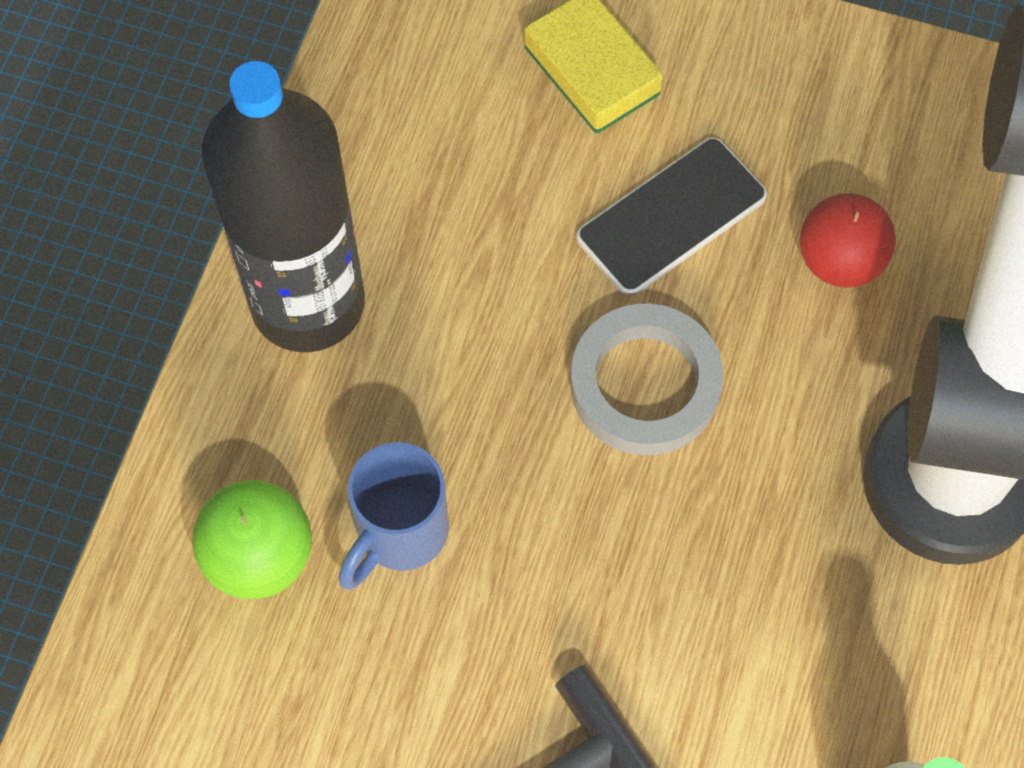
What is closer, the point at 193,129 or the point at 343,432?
the point at 343,432

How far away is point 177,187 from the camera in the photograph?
2426 millimetres

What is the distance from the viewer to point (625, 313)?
1368mm

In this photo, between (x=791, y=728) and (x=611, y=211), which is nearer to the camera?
(x=791, y=728)

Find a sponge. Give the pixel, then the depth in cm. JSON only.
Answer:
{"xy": [593, 62], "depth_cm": 144.3}

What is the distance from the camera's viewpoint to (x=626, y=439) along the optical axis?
133.0 cm

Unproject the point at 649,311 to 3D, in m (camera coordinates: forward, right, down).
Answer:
(1.369, 0.102, -0.054)

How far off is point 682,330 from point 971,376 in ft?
0.88

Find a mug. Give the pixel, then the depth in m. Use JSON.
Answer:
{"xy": [395, 503], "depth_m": 1.333}

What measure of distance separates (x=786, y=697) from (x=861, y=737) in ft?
0.19

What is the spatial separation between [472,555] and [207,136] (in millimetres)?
358

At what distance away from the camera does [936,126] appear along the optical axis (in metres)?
1.46

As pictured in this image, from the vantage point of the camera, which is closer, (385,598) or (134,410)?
(385,598)

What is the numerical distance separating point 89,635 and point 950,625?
609 mm

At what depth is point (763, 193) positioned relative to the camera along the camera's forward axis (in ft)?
4.67

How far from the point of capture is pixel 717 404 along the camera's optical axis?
135.7cm

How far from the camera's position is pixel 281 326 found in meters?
1.34

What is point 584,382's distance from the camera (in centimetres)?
134.7

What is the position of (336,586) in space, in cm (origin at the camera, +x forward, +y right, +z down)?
(131.3, -12.5, 14.5)
